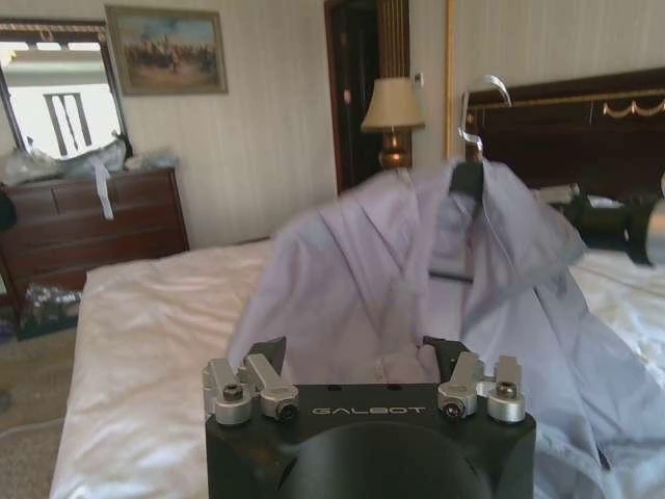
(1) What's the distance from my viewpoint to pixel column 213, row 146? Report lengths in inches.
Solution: 138.7 in.
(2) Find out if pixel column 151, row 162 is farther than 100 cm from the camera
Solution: yes
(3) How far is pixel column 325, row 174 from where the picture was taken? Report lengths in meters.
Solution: Looks like 4.098 m.
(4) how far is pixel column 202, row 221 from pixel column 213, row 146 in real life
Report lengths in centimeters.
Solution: About 66.7 cm apart.
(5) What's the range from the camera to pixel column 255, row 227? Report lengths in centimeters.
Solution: It's 387.8 cm away.
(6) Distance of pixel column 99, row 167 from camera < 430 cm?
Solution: yes
